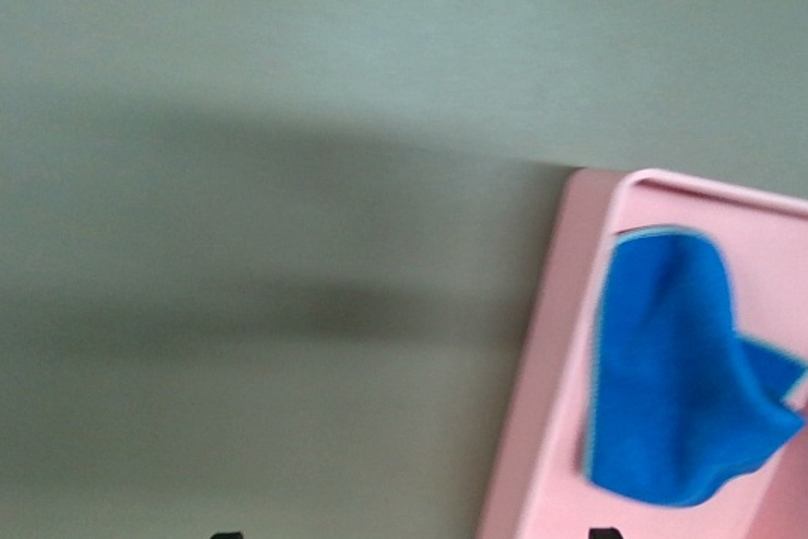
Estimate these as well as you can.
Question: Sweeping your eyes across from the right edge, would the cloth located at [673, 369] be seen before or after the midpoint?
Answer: before

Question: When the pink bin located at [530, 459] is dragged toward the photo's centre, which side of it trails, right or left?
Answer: right

